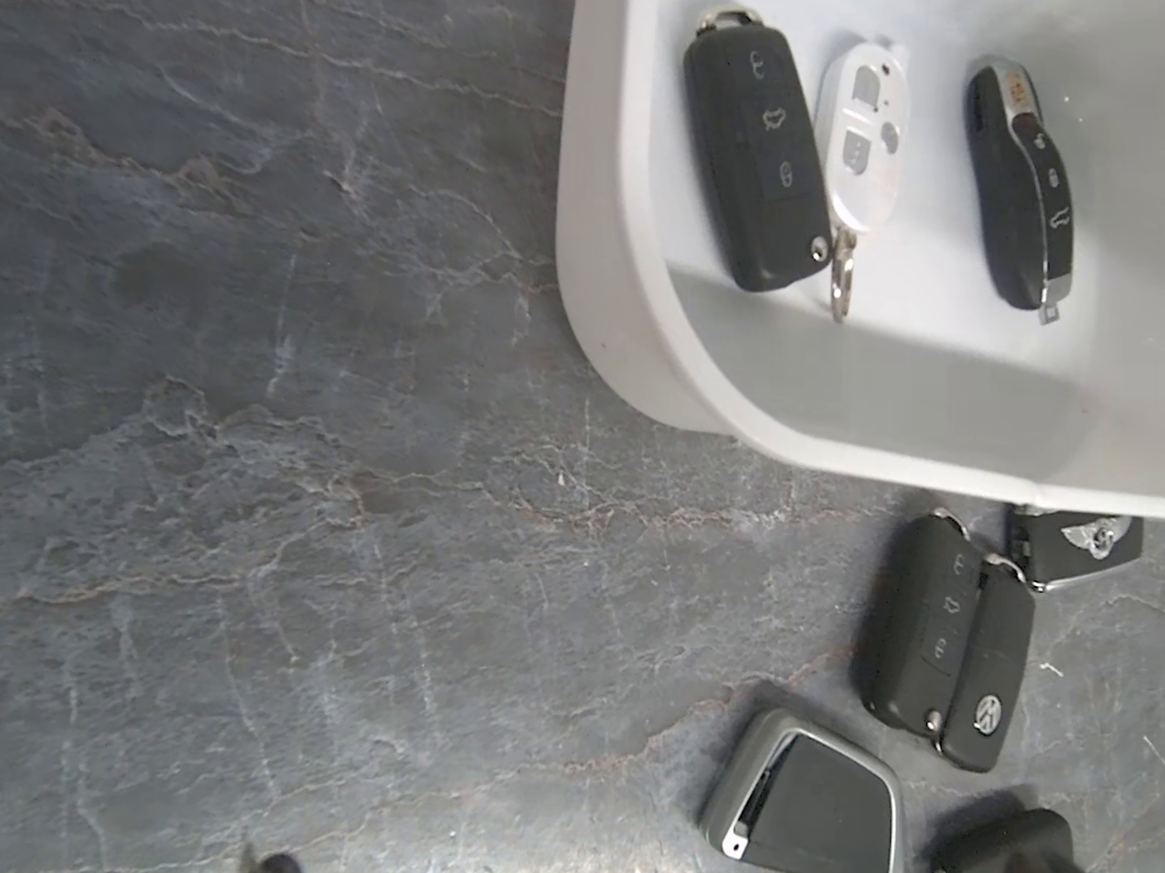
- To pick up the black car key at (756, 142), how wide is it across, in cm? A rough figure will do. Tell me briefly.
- The physical width of the black car key at (756, 142) comes out to 3 cm.
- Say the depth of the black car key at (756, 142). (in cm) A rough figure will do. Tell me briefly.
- The black car key at (756, 142) is at a depth of 19 cm.
